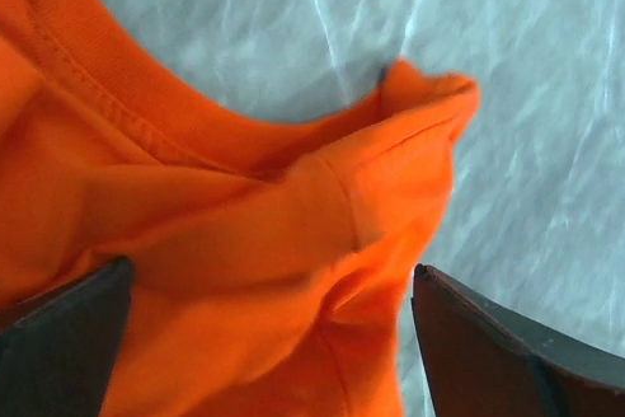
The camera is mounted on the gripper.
[request] How far must the arm move sideways so the gripper is aligned with the orange cloth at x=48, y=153?
[reply] Left by 5.7 cm
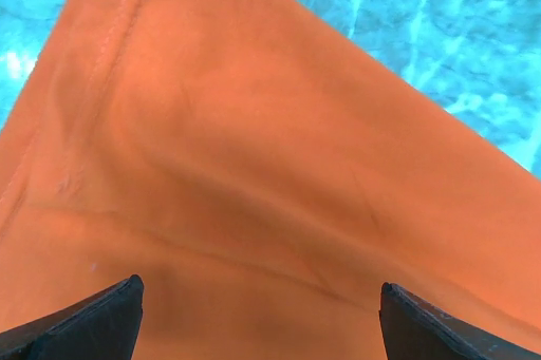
[request] How far must the arm move sideways so the gripper is aligned with the orange cloth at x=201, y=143?
[reply] Left by 2.8 cm
